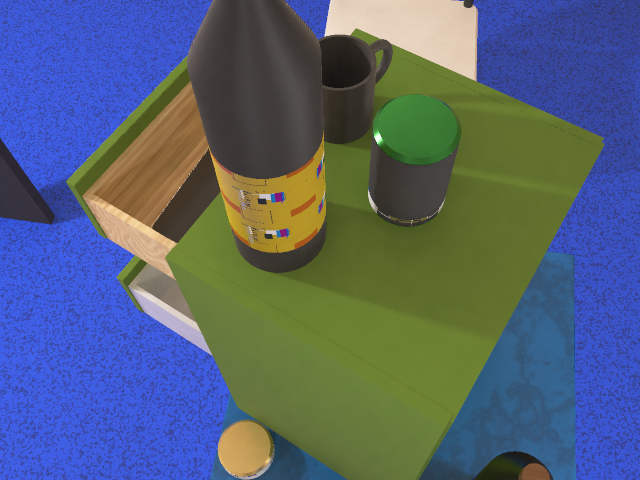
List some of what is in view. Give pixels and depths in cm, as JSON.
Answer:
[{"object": "mug", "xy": [345, 71], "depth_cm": 70.0}]

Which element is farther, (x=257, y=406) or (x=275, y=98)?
(x=257, y=406)

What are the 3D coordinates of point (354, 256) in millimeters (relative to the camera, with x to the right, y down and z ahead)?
(32, 15, 636)

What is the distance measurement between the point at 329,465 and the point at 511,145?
586 mm

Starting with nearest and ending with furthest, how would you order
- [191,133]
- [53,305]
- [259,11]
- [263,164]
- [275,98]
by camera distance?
1. [259,11]
2. [275,98]
3. [263,164]
4. [191,133]
5. [53,305]

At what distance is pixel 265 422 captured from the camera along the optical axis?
106.3 centimetres

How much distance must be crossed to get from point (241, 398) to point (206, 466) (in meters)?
0.944

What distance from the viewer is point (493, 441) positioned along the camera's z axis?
1.070m

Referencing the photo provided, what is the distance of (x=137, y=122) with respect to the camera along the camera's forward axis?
0.740 metres

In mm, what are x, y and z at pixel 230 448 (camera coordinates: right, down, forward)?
(-136, 317, 1040)

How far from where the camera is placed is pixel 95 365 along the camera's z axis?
2.002 meters

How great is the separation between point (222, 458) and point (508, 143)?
0.642 meters

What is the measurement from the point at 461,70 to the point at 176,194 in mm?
1303

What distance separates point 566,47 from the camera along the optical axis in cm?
255.5

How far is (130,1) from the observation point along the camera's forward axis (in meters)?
2.724

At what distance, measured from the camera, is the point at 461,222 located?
0.651m

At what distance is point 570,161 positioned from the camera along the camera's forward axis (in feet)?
2.236

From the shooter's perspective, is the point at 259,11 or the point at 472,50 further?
the point at 472,50
